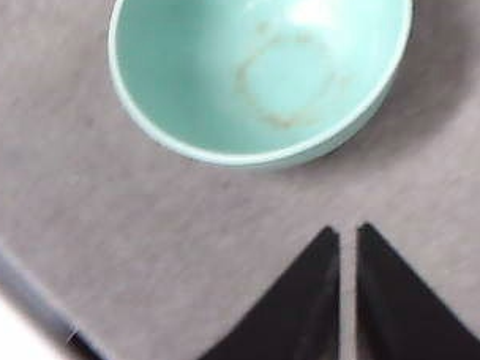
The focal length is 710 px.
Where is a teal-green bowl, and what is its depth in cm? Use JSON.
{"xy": [262, 16], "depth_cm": 32.7}
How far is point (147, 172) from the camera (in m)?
0.317
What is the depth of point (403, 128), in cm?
30.8
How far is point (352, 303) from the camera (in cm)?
28.0
